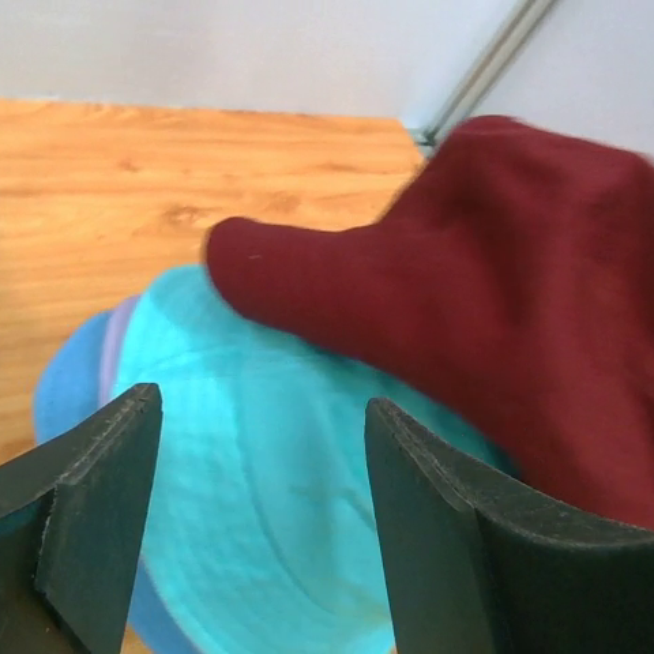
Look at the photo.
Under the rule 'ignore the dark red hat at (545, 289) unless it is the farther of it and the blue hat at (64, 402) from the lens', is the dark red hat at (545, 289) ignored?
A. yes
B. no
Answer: A.
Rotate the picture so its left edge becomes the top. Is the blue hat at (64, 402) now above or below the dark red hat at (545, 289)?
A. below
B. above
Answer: B.
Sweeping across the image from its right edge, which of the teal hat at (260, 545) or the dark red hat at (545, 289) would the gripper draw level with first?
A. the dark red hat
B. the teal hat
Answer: A.
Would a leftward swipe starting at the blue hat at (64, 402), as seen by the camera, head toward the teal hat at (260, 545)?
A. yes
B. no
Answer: B.
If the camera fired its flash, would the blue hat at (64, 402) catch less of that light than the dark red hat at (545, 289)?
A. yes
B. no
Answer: A.
